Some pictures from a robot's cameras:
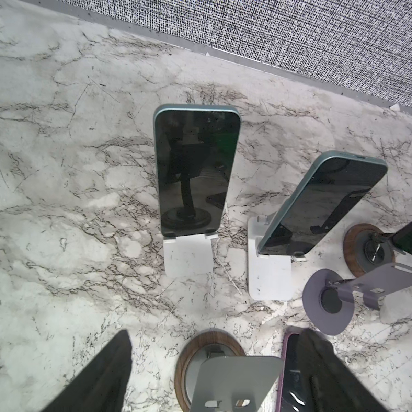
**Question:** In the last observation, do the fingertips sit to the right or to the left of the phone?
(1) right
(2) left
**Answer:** 2

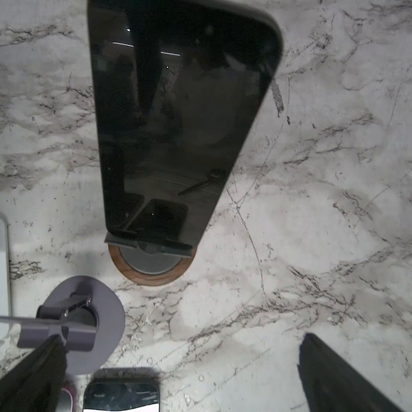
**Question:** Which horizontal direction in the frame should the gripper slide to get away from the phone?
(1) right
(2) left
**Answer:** 1

